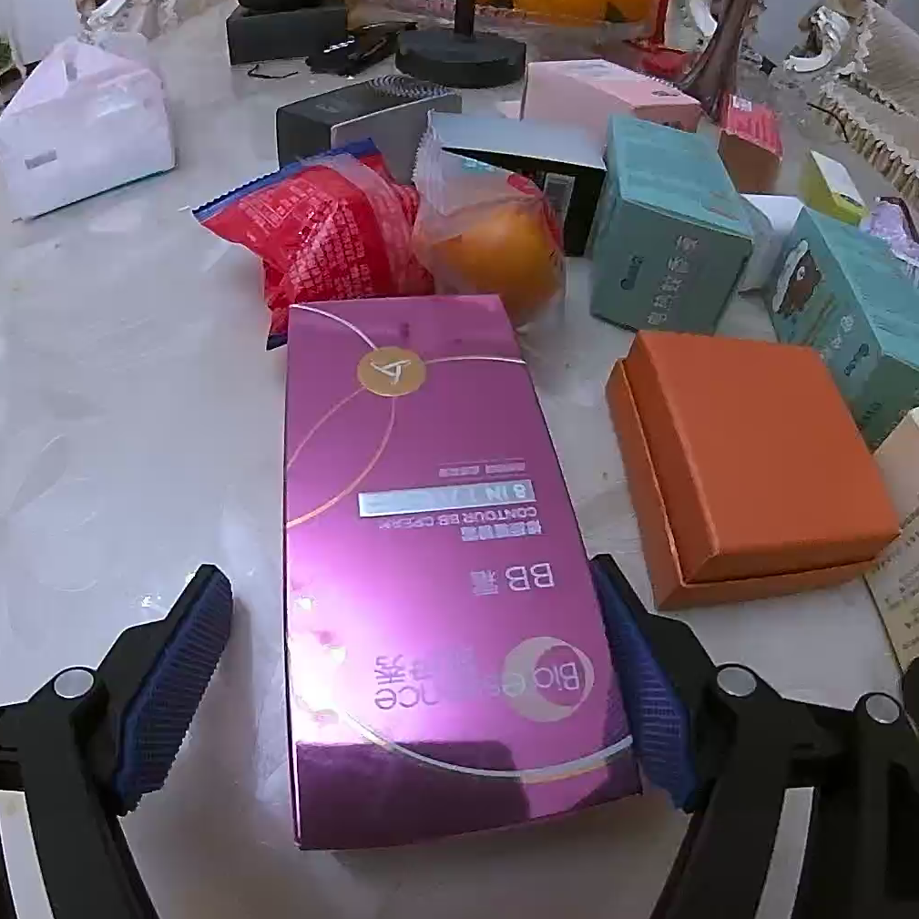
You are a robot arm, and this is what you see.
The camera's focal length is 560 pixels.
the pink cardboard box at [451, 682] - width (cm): 5.5
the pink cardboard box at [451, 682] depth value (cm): 8.4
